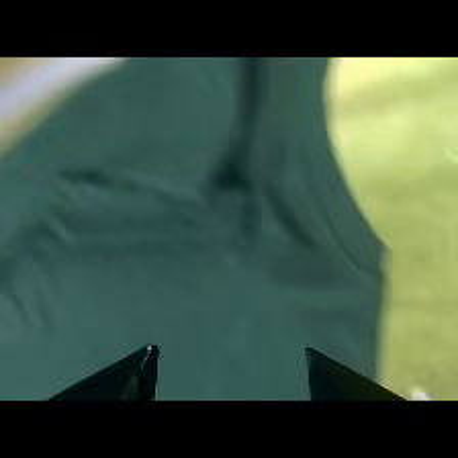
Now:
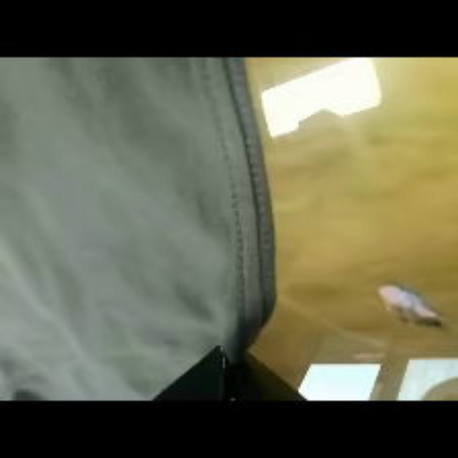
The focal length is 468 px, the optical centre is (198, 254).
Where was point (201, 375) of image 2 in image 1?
on the gripper
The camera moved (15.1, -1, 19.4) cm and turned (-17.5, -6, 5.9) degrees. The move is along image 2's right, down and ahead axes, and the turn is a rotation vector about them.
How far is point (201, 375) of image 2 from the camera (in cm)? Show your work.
In image 1: it moves with the camera, so can't triangulate
Estimated depth ≈ 15.6 cm
